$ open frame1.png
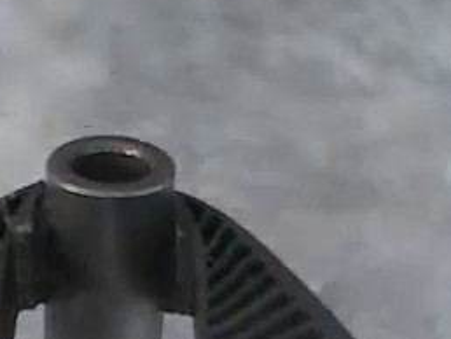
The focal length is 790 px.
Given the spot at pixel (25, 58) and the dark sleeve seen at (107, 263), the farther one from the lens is the spot at pixel (25, 58).
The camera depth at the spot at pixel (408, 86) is 159 millimeters.
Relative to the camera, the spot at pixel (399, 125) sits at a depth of 161 millimeters.
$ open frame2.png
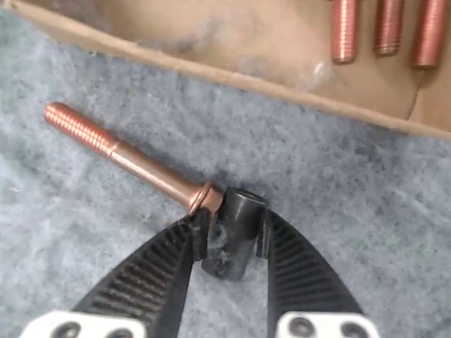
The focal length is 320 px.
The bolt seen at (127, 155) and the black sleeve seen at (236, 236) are 51 millimeters apart.
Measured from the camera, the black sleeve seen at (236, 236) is 119 millimeters away.
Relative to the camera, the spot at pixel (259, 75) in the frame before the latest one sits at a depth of 154 millimeters.
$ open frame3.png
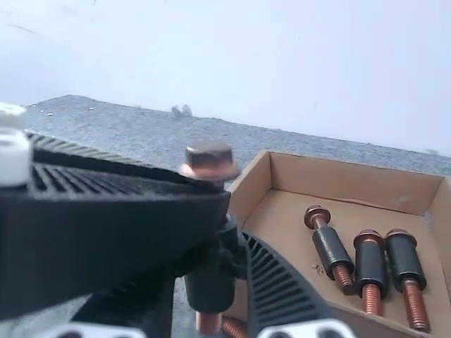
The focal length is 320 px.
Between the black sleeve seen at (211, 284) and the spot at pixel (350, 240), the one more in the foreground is the black sleeve seen at (211, 284).
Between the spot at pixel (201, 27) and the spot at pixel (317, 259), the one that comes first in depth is the spot at pixel (317, 259).
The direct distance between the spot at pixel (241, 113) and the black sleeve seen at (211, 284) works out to 382 millimeters.
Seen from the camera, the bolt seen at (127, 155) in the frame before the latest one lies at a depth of 120 millimeters.
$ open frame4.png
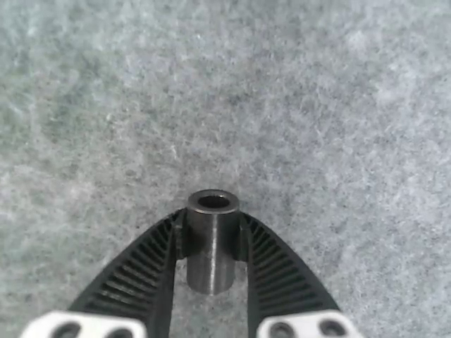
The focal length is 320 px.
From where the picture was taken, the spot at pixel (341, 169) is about 134 millimeters away.
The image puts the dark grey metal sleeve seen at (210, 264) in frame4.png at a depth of 113 millimeters.
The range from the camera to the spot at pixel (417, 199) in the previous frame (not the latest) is 261 millimeters.
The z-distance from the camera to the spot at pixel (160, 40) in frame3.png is 487 millimeters.
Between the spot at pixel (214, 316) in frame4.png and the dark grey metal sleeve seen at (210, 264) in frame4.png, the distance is 33 millimeters.
